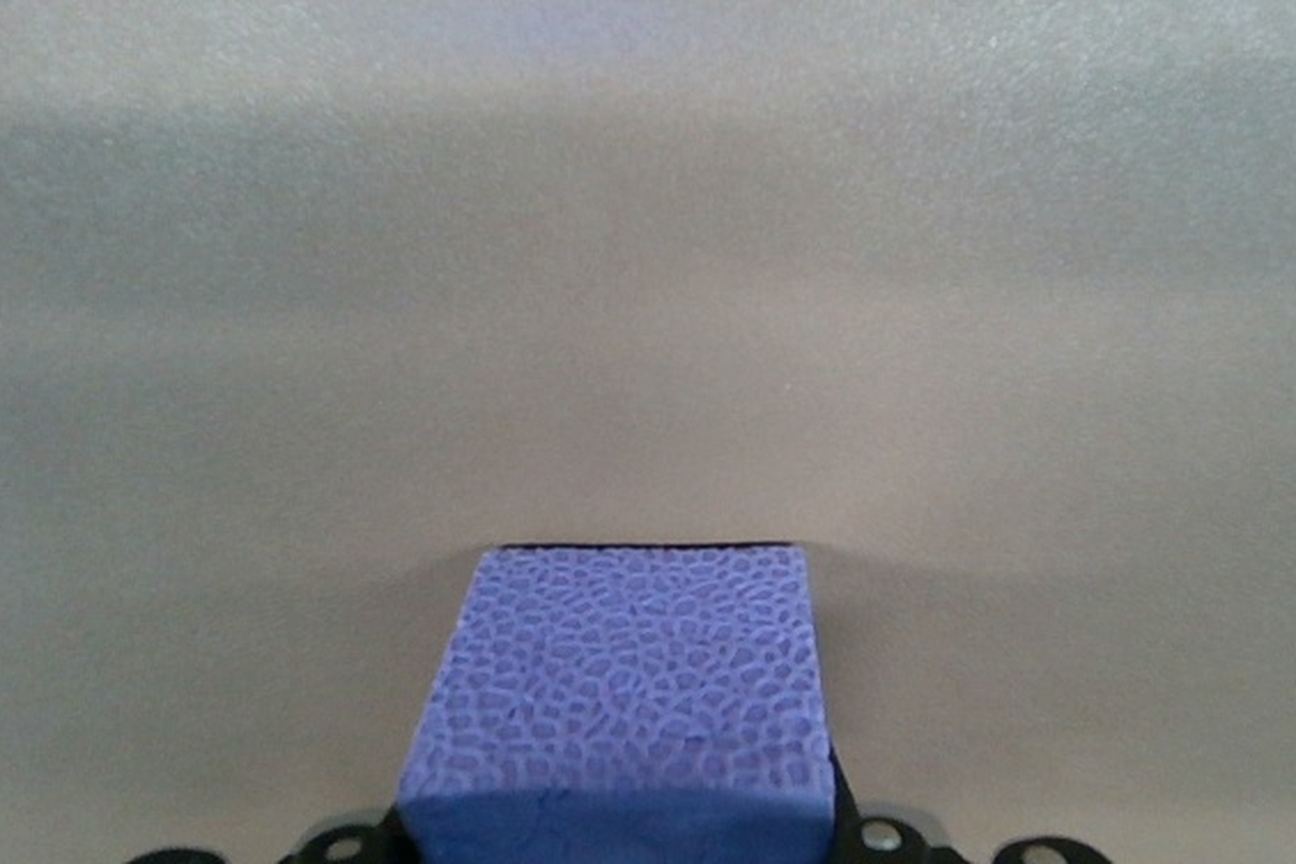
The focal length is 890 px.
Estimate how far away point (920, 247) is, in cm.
14.9
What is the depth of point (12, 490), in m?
0.17
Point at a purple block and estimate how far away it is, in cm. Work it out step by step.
Pixel: (616, 780)
Opposite edges: (410, 756), (828, 756)
Span in pixels = 828 - 410 = 418 px
Actual span ≈ 5.6 cm
Depth = focal length × actual span / span in pixels = 890 × 5.6 / 418 = 11.9 cm
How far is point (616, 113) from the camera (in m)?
0.14
